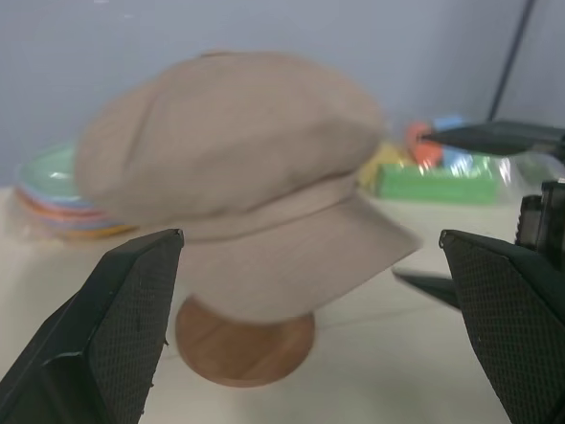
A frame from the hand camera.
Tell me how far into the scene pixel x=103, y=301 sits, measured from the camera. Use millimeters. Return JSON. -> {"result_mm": 64}
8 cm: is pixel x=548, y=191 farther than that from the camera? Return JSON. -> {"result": true}
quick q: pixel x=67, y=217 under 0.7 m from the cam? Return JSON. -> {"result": true}
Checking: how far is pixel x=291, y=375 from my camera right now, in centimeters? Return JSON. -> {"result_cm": 34.0}
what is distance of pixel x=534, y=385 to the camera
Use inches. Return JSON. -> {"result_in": 2.6}
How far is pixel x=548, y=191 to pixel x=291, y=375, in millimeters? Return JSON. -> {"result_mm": 253}
